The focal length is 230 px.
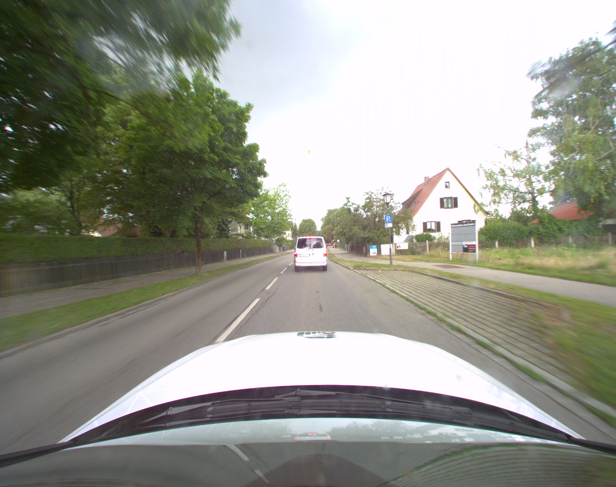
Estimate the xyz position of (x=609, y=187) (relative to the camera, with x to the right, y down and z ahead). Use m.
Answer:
(25.26, -4.64, 18.94)

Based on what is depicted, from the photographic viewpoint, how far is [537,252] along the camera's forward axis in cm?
1610

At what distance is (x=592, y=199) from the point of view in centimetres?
1671

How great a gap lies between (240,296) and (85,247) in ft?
25.7

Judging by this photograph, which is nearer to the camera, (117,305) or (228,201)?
(117,305)

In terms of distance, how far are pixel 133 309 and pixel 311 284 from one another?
5.49 meters

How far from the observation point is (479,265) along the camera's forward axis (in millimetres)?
11431

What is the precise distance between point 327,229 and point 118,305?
6769cm

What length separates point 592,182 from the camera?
18185 mm

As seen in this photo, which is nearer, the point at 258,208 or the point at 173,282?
the point at 173,282

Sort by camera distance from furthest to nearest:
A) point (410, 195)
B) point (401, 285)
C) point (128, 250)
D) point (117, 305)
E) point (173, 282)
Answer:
point (410, 195) > point (128, 250) > point (173, 282) > point (401, 285) > point (117, 305)

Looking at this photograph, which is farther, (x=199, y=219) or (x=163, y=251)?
(x=163, y=251)

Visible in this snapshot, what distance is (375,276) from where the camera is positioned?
10514 millimetres

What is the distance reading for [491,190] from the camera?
22.0m

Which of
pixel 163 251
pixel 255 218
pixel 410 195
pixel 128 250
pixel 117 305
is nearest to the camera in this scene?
pixel 117 305

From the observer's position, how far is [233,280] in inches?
445

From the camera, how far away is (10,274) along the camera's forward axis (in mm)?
7734

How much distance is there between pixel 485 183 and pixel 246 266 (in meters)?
24.7

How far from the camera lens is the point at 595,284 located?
6335 millimetres

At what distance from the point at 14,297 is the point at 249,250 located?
73.4ft

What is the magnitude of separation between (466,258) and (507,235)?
8559mm

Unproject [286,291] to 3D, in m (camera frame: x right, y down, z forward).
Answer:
(-0.70, 1.56, 7.76)

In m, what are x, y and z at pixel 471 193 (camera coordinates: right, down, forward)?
(18.59, -5.57, 26.08)
